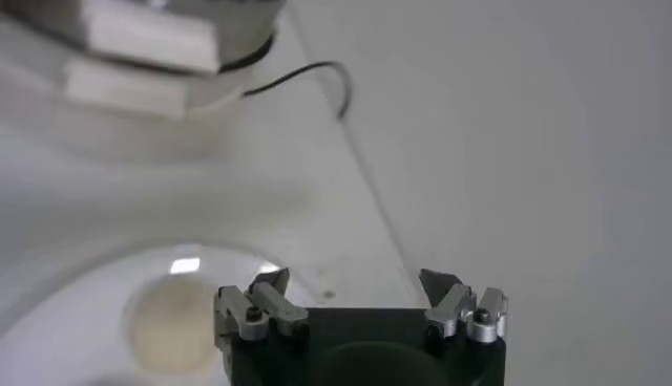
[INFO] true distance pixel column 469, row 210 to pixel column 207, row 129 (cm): 35.5
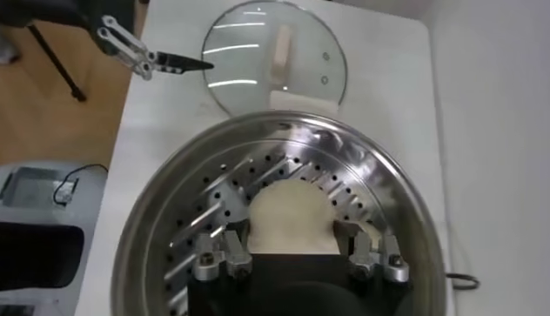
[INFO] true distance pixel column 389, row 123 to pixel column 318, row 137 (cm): 30.6
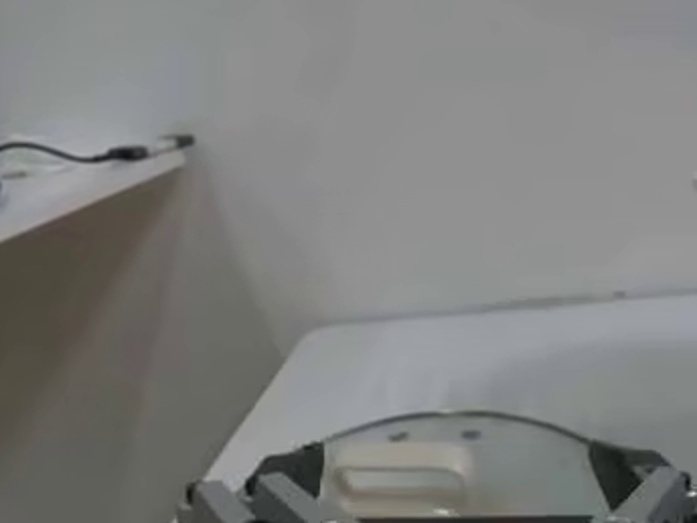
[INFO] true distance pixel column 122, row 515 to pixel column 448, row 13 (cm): 77.1
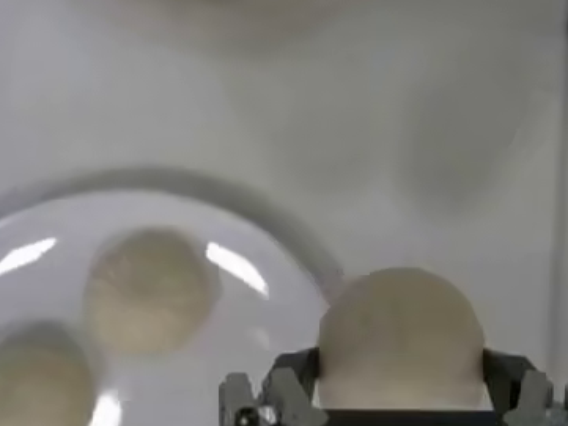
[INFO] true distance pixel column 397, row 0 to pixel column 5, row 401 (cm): 45.8
